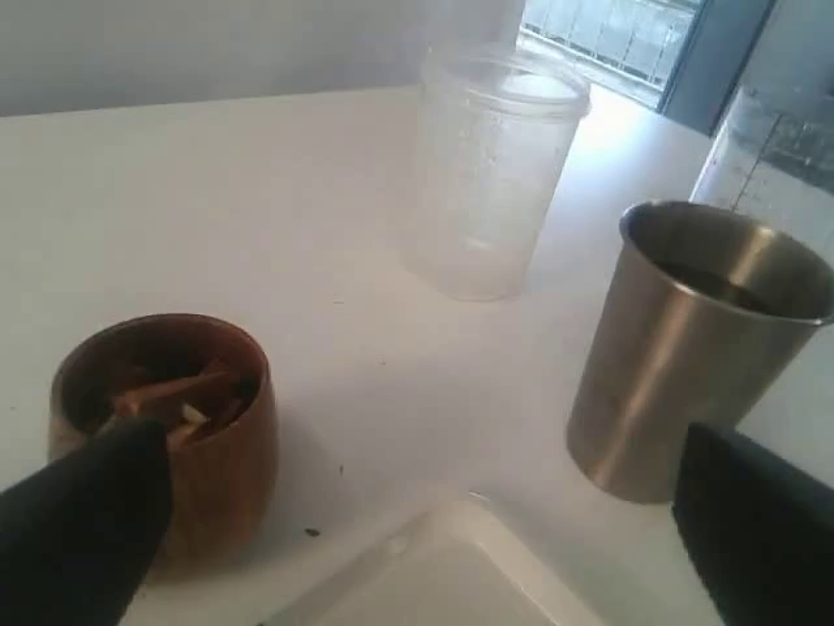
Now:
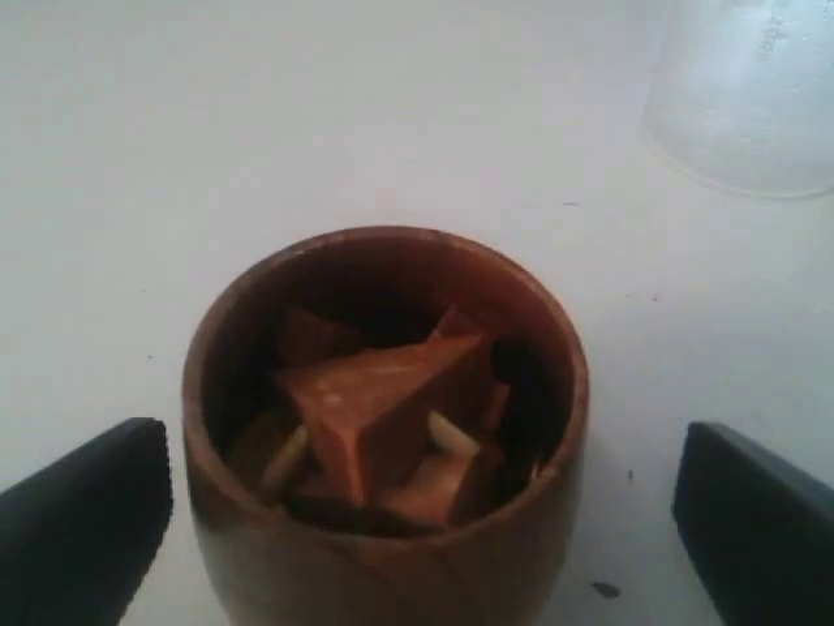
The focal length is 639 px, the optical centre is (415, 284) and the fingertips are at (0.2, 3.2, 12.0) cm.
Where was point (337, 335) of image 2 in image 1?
[143, 375]
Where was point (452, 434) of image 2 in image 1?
[194, 414]
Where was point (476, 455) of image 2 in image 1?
[204, 422]
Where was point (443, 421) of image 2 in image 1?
[190, 408]
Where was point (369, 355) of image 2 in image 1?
[159, 382]
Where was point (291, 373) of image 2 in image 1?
[112, 391]
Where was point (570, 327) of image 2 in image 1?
[265, 360]
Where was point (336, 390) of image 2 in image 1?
[134, 390]
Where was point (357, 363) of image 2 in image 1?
[151, 384]
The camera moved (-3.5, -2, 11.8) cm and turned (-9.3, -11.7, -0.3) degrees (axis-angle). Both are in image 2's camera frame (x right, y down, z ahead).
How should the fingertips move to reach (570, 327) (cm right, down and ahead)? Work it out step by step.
Same point in image 1: (265, 360)
Lens distortion: small
Corrected for the turn = (265, 360) rotated by (9.3, 11.7, 0.3) degrees = (399, 255)
Shift in x = 399 - 570 = -171 px
Pixels from centre = 399 - 415 = -16 px
Depth = (focal length * move right - pixels from centre * move ahead) / shift = (639 * (-3.5) - (-16) * 11.8) / (-171) = (-2236.5 - (-188.8)) / (-171) = -2047.7 / (-171) = 12.0 cm
Right of the camera = (x - centre x) * depth / focal length = (570 - 415) * 12.0 / 639 = 2.9 cm
Down from the camera = (y - centre y) * depth / focal length = (327 - 284) * 12.0 / 639 = 0.8 cm
Offset = (right, down, depth) - fingertips = (2.9, 0.8, 12.0) - (0.2, 3.2, 12.0) = (2.7, -2.4, 0.0) cm
Between the fingers? no
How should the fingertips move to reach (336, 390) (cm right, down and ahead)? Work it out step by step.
Same point in image 1: (134, 390)
Lens distortion: small
Corrected for the turn = (134, 390) rotated by (9.3, 11.7, 0.3) degrees = (281, 281)
Shift in y = 281 - 390 = -109 px
Pixels from centre = 281 - 284 = -3 px
Depth = (focal length * move down - pixels from centre * move ahead) / shift = (639 * (-2) - (-3) * 11.8) / (-109) = (-1278 - (-35.4)) / (-109) = -1242.6 / (-109) = 11.4 cm
Right of the camera = (x - centre x) * depth / focal length = (336 - 415) * 11.4 / 639 = -1.4 cm
Down from the camera = (y - centre y) * depth / focal length = (390 - 284) * 11.4 / 639 = 1.9 cm
Offset = (right, down, depth) - fingertips = (-1.4, 1.9, 11.4) - (0.2, 3.2, 12.0) = (-1.6, -1.3, -0.6) cm
Between the fingers? maybe
